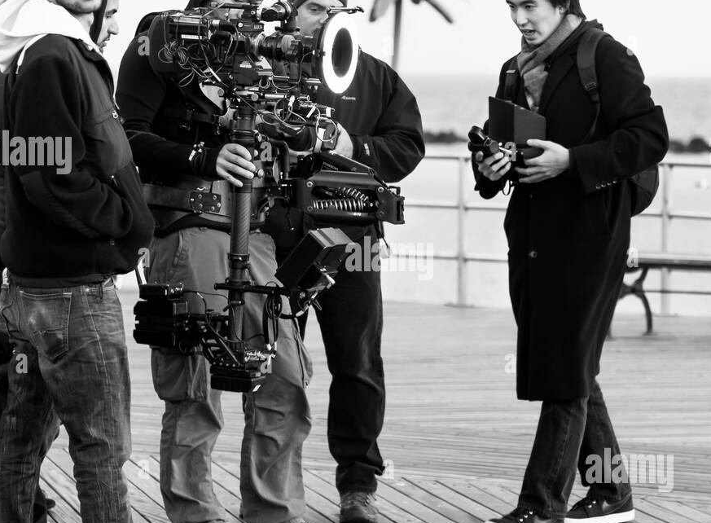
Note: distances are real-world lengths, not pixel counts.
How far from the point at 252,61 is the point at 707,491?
2340 millimetres

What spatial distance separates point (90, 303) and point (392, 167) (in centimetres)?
152

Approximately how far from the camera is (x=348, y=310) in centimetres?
476

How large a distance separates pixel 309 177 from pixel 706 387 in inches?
153

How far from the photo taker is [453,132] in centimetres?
6864

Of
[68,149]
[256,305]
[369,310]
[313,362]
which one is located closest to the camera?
[68,149]

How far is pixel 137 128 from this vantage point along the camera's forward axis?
417cm

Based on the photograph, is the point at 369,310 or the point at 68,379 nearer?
the point at 68,379

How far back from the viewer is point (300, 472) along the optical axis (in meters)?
4.46

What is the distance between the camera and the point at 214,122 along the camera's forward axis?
4.20m

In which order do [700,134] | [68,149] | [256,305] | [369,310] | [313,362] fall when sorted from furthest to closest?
[700,134] → [313,362] → [369,310] → [256,305] → [68,149]

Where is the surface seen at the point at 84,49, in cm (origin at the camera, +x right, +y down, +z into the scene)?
(-63, -50, 350)

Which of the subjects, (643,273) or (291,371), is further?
(643,273)

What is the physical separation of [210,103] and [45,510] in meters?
1.21

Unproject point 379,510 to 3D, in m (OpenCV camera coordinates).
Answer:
(0.08, 0.81, 4.82)

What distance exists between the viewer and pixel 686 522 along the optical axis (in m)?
4.66

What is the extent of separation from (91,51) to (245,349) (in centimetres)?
87

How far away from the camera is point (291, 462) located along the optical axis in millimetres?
4411

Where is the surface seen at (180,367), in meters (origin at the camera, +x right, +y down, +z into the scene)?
(-0.49, 0.30, 4.17)

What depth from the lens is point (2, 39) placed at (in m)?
3.51

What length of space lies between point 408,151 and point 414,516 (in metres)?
1.18

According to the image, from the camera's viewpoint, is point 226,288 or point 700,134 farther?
point 700,134

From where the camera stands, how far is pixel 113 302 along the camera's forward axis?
3.58 metres
